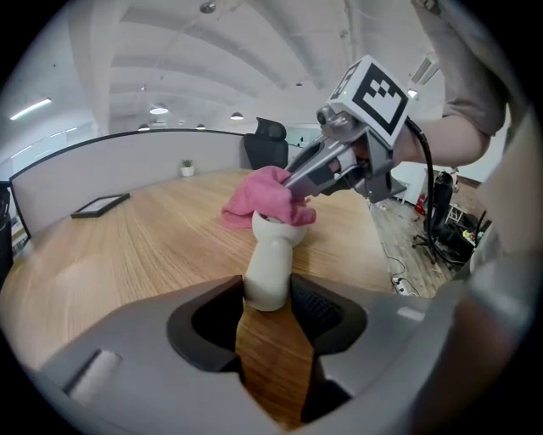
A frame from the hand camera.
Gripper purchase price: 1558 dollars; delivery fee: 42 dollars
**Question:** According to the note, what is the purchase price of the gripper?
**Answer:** 1558 dollars

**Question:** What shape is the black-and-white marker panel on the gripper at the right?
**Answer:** The marker panel is square.

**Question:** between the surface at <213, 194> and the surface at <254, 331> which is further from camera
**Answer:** the surface at <213, 194>

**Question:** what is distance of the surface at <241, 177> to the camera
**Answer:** 22.5 in

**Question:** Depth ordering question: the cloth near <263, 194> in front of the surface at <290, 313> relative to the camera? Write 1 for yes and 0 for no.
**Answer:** 0

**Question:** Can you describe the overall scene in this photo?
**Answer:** Two grippers are working over a wooden table in a bright, white-ceilinged indoor space. The nearer one is at a pale, rounded object, while the other holds a piece of fabric against its far end. A small potted plant and a dark-framed flat item sit further back on the table.

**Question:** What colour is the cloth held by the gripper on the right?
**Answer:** The cloth is pink.

